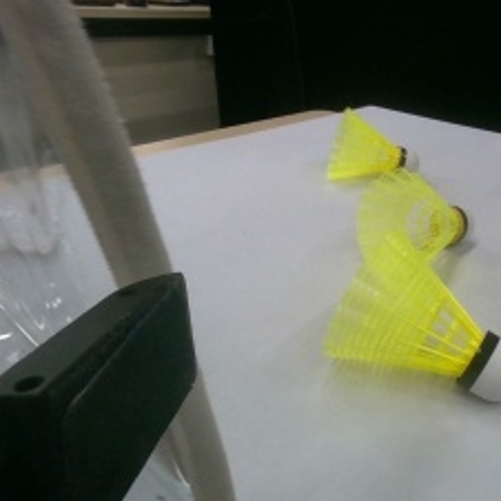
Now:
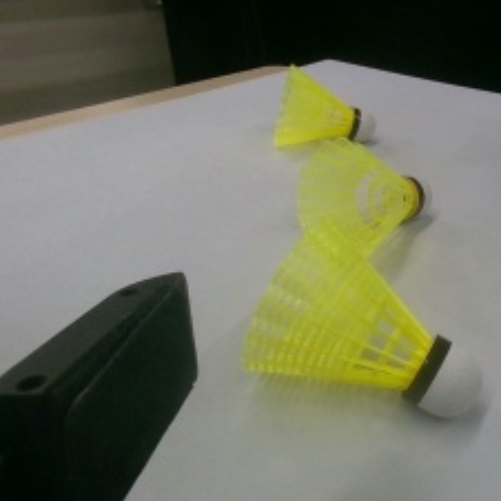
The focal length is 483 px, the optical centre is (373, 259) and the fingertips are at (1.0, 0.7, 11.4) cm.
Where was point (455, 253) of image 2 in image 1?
[496, 274]
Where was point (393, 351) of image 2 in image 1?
[452, 340]
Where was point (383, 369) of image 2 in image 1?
[443, 355]
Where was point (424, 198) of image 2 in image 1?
[468, 225]
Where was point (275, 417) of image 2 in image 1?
[347, 396]
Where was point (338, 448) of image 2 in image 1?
[401, 422]
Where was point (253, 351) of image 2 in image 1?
[336, 334]
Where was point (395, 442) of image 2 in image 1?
[450, 419]
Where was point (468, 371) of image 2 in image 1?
out of view
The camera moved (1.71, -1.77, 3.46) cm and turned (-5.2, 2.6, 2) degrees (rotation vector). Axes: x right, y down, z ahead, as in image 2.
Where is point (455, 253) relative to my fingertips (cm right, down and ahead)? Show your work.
In image 1: (496, 274)
Lens distortion: small
Without the rotation = (496, 274) rotated by (5.2, -2.6, -2) degrees = (473, 226)
Parallax in y = 226 - 253 = -27 px
Pixels from centre = 226 - 259 = -33 px
Depth = (focal length * move down - pixels from centre * move ahead) / parallax = (483 * (-1.77) - (-33) * 3.46) / (-27) = (-854.91 - (-114.18)) / (-27) = -740.73 / (-27) = 27.4 cm
Right of the camera = (x - centre x) * depth / focal length = (455 - 373) * 27.4 / 483 = 4.7 cm
Down from the camera = (y - centre y) * depth / focal length = (253 - 259) * 27.4 / 483 = -0.3 cm
From the fingertips = (right, down, depth) - fingertips = (4.7, -0.3, 27.4) - (1.0, 0.7, 11.4) = (3.7, -1.0, 16.0) cm
Between the fingers? no
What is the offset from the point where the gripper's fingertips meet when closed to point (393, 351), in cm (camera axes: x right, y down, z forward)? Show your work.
In image 1: (452, 340)
Lens distortion: small
Without the rotation = (452, 340) rotated by (5.2, -2.6, -2) degrees = (431, 293)
Parallax in y = 293 - 351 = -58 px
Pixels from centre = 293 - 259 = 34 px
Depth = (focal length * move down - pixels from centre * move ahead) / parallax = (483 * (-1.77) - 34 * 3.46) / (-58) = (-854.91 - 117.64) / (-58) = -972.55 / (-58) = 16.8 cm
Right of the camera = (x - centre x) * depth / focal length = (393 - 373) * 16.8 / 483 = 0.7 cm
Down from the camera = (y - centre y) * depth / focal length = (351 - 259) * 16.8 / 483 = 3.2 cm
From the fingertips = (right, down, depth) - fingertips = (0.7, 3.2, 16.8) - (1.0, 0.7, 11.4) = (-0.3, 2.5, 5.4) cm
Between the fingers? no
